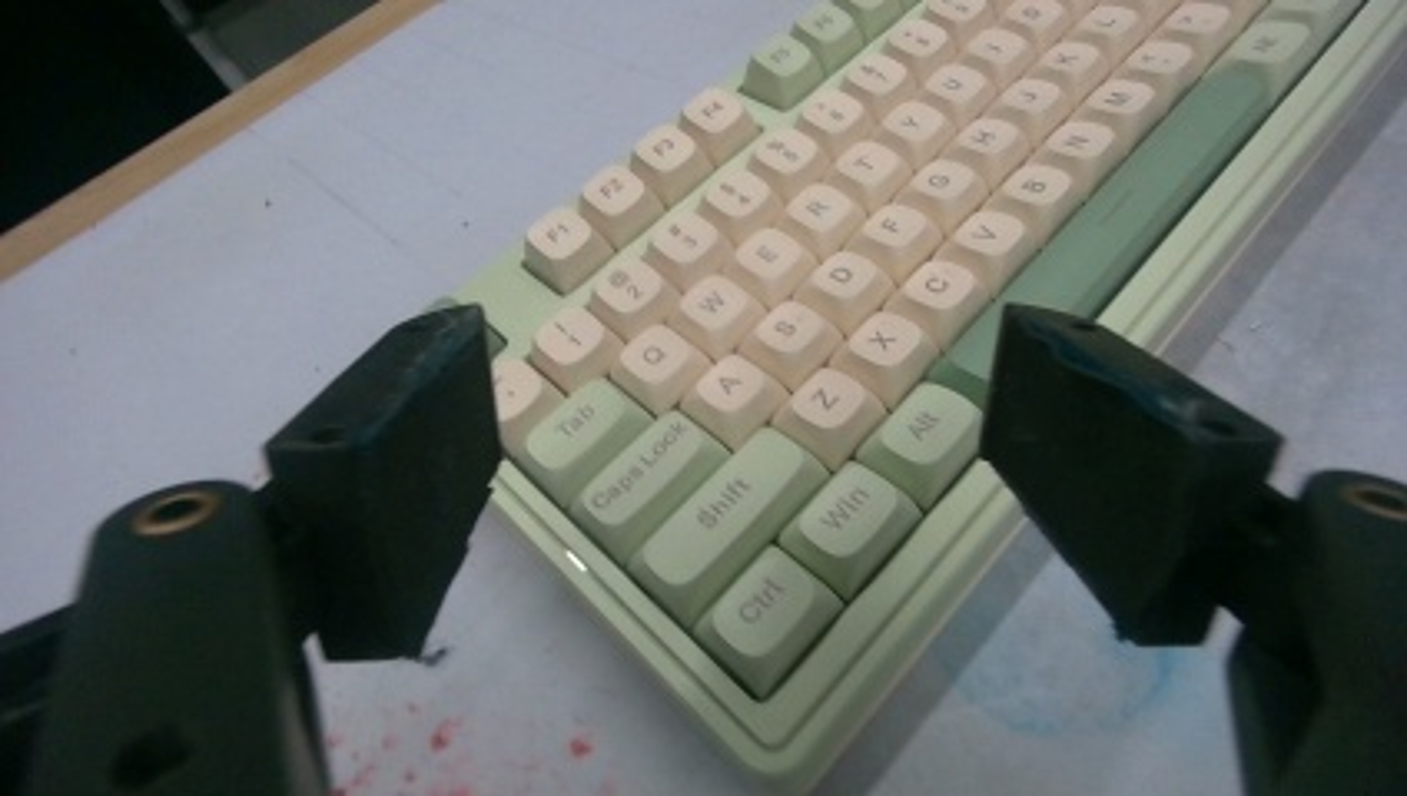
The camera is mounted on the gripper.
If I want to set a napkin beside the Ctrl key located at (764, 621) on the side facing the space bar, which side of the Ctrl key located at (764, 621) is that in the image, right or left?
right
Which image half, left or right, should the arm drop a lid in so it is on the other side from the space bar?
left
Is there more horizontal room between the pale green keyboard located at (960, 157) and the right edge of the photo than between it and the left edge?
no
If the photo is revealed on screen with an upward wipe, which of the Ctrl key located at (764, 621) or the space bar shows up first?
the Ctrl key
